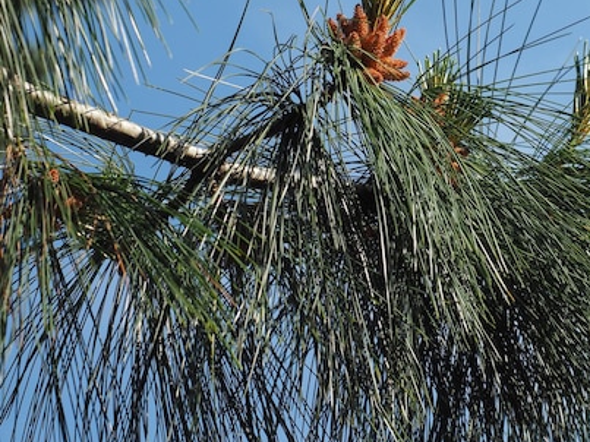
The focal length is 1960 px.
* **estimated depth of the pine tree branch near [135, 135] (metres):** 1.4
